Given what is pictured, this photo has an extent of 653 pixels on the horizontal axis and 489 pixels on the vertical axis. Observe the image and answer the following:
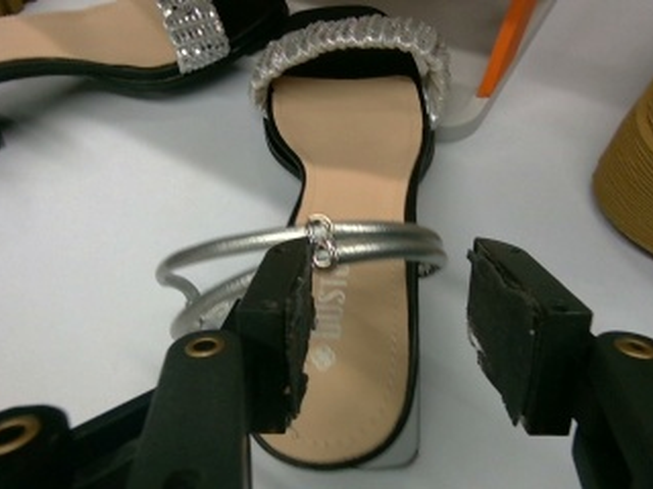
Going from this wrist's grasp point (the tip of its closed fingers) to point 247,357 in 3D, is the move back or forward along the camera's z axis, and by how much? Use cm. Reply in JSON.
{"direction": "back", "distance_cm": 3.8}

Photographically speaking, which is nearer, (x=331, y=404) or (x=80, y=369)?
(x=331, y=404)

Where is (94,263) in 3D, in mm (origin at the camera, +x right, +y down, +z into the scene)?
(-112, 9, 222)

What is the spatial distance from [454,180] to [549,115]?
71mm

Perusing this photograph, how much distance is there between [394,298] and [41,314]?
0.549 ft

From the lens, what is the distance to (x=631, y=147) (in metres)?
0.175

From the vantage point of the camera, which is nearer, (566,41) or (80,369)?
(80,369)

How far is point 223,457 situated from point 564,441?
0.505ft

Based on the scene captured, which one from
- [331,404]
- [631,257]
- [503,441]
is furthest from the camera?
[631,257]

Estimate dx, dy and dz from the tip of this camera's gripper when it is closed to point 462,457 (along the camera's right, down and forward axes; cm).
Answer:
(3.4, 7.2, 4.8)

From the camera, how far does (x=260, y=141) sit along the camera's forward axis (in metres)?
0.250

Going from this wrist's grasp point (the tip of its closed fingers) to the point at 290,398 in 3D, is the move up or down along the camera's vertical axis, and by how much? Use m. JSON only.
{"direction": "down", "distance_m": 0.020}

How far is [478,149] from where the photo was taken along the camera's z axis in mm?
228

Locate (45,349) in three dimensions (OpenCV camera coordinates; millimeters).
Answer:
(-123, 46, 202)

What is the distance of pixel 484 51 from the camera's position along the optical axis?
0.252 m

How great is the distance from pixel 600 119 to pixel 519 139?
0.047 metres

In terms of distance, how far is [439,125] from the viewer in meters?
0.226

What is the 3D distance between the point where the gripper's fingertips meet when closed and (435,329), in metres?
0.084

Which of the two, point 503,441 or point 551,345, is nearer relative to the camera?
point 551,345

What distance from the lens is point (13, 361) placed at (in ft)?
0.659

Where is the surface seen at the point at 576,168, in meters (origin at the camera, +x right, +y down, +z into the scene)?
(0.126, -0.039, 0.216)

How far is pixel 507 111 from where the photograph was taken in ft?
0.787

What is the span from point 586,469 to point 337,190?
0.138 meters

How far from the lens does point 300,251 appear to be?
92 millimetres

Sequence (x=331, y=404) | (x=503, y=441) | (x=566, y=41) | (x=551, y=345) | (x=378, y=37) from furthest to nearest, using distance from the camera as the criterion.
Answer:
(x=566, y=41) > (x=378, y=37) > (x=503, y=441) > (x=331, y=404) > (x=551, y=345)

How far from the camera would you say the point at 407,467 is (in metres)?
0.160

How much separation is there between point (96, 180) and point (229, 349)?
0.218 metres
